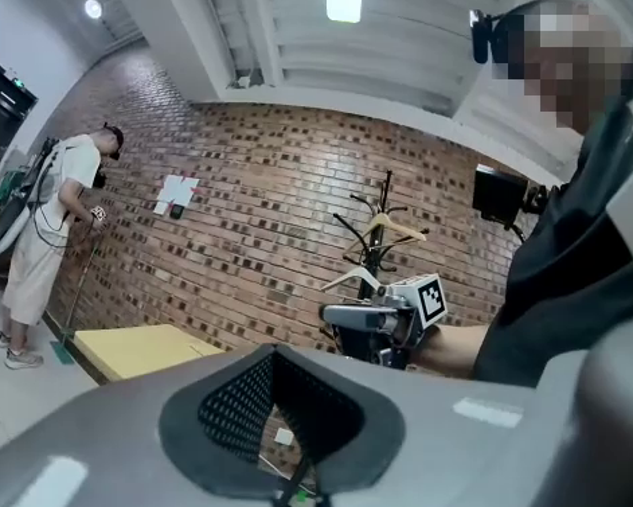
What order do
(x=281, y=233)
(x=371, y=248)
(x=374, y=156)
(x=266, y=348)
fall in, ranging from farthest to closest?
(x=374, y=156), (x=281, y=233), (x=371, y=248), (x=266, y=348)

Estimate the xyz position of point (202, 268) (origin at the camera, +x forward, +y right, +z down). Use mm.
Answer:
(1053, -656, 92)

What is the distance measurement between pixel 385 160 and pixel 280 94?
98.9 cm

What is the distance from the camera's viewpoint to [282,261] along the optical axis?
42.66 inches

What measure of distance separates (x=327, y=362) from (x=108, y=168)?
7.751 feet

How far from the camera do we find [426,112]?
4.482 feet

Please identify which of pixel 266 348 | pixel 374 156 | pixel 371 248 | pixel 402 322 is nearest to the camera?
pixel 266 348

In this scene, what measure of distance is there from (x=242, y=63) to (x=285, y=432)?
272.4 cm

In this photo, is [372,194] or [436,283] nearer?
[436,283]

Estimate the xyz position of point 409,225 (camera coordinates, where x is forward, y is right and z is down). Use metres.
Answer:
(1.156, 0.536, -0.157)

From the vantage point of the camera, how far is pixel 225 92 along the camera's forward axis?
4.473ft

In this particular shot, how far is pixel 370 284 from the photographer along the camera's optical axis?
752 mm

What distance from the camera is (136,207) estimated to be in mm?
1113

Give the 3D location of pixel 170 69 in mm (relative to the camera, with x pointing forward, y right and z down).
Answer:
(987, -1087, -1506)

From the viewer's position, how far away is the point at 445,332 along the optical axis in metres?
0.31

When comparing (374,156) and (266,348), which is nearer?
(266,348)

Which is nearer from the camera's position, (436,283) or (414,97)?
(436,283)

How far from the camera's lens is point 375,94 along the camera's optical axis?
4.998 ft

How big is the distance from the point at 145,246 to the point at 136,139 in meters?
1.18

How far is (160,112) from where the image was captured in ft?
4.35

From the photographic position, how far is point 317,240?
43.96 inches

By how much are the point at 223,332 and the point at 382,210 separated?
39.40 inches

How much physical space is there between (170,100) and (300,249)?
2.02m
